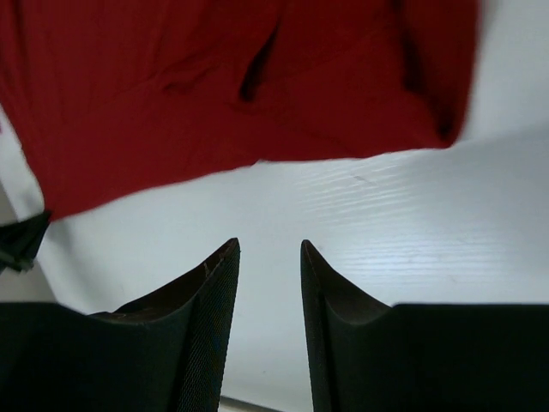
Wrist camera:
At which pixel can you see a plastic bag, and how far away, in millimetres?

I'd need a view that shows the plastic bag, and this one doesn't.

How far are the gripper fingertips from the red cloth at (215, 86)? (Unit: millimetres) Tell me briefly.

Looks like 185 mm.

